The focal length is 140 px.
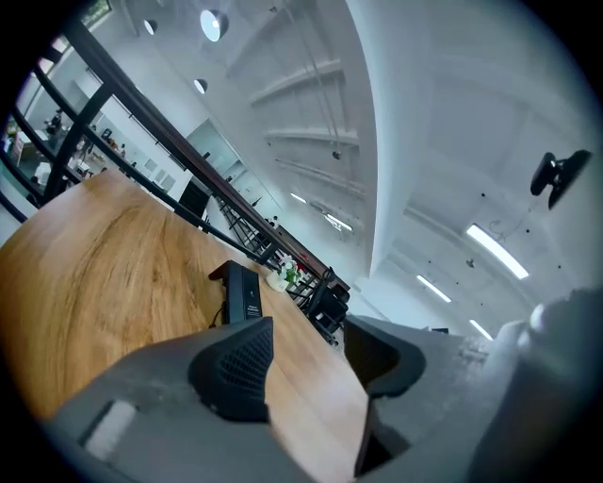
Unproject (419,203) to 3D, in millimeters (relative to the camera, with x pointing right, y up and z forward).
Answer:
(2479, 900, 2525)

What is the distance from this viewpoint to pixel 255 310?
1.145ft

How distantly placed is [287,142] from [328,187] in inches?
83.63

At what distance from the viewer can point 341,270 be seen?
499.4 centimetres

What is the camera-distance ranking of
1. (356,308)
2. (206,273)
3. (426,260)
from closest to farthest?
(206,273) < (426,260) < (356,308)

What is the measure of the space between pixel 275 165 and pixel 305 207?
2.381 metres

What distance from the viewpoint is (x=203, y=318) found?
24.3 centimetres

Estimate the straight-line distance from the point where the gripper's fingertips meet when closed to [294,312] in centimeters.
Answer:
65.5

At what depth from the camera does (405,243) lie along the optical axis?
12.338 ft

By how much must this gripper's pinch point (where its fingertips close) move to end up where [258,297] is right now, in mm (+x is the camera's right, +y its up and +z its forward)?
(-141, -98, 276)

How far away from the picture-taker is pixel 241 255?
765mm

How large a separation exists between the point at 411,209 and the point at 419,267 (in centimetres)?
220.3

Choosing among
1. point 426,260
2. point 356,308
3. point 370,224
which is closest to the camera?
point 370,224

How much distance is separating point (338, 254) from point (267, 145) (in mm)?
5300

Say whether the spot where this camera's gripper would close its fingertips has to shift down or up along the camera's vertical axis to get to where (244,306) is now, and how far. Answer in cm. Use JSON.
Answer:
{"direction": "down", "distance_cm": 9.8}

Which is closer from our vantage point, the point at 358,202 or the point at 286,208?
the point at 358,202

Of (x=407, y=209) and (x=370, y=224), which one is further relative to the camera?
(x=407, y=209)

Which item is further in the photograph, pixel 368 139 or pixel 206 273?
pixel 368 139

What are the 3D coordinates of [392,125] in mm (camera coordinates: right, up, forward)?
(855, 1163, 1019)

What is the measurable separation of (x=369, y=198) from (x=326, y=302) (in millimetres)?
1621

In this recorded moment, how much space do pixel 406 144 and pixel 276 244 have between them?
202.4 centimetres

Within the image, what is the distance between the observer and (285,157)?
5219 mm

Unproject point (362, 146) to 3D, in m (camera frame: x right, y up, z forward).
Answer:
(0.559, 0.958, 1.172)

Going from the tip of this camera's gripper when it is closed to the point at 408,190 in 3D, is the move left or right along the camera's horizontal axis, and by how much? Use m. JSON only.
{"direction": "right", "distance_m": 1.981}

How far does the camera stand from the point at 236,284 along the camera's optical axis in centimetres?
33.3

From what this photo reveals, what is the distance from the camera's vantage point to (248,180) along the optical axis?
5641mm

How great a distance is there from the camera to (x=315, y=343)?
21.84 inches
